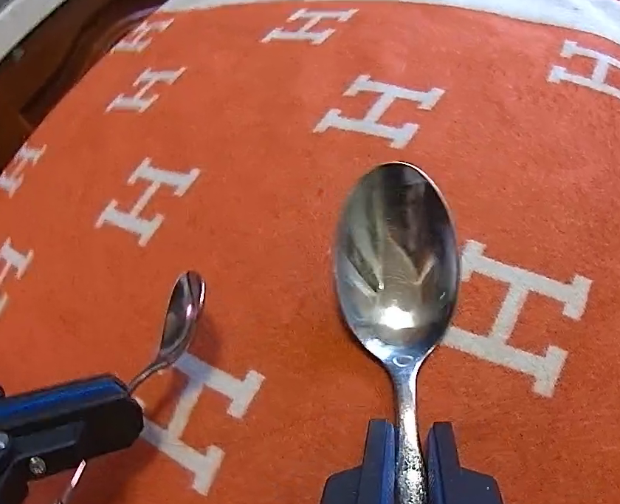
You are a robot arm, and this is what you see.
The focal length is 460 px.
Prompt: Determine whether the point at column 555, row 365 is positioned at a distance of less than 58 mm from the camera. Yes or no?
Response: No

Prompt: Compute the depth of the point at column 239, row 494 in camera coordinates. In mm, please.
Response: 129 mm

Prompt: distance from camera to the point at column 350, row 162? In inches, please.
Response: 7.4 in

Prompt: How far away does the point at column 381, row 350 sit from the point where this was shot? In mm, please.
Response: 136 mm

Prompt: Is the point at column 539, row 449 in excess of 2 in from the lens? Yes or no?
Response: Yes

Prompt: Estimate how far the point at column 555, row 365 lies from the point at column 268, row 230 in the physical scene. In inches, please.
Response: 4.6 in

